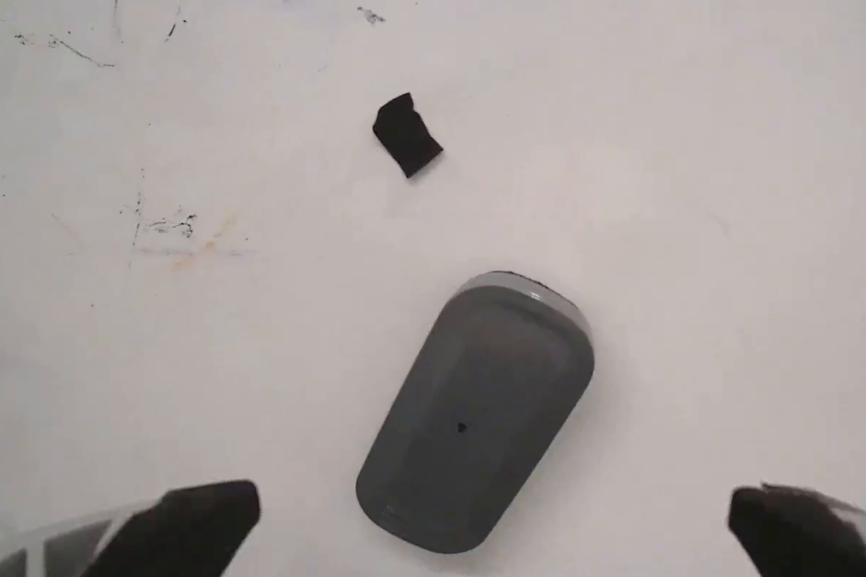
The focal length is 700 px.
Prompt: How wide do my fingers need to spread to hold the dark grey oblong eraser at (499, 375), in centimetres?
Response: Approximately 5.7cm.

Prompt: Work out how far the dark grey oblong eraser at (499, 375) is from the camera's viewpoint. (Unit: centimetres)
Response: Around 24.2cm.

